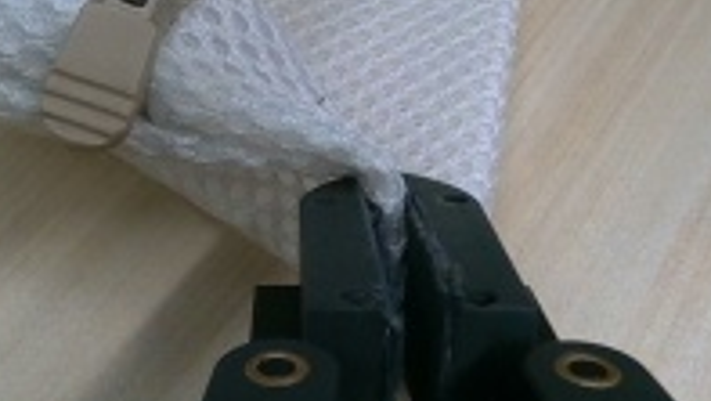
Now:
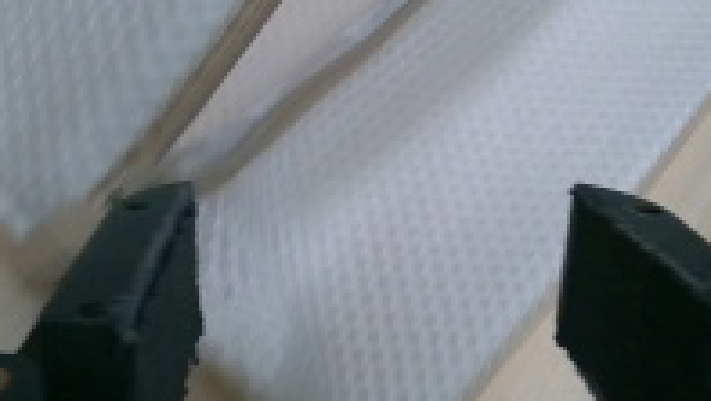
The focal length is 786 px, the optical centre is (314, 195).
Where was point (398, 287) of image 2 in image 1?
hidden
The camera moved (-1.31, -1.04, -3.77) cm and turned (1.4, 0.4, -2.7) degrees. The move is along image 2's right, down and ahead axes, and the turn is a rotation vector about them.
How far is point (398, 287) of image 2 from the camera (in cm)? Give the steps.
Same point in image 1: hidden, so can't triangulate
Depth by eye ≈ 16.8 cm
